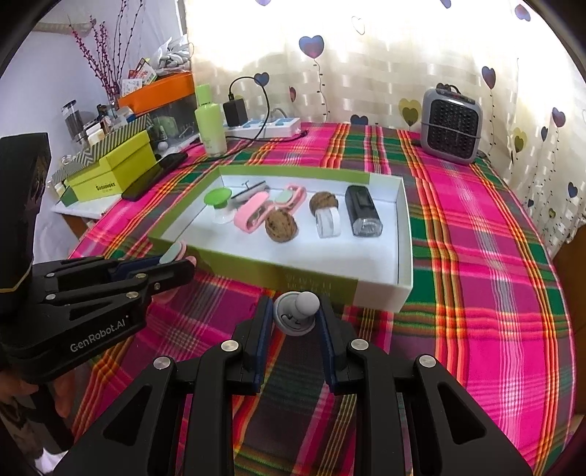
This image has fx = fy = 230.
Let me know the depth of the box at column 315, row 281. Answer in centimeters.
15.2

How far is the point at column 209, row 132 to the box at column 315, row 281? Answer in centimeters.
37.1

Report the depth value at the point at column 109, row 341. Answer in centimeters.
7.1

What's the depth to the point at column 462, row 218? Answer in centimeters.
21.4

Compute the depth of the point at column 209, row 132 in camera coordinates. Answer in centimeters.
37.4

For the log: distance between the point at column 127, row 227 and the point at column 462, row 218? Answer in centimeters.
46.7

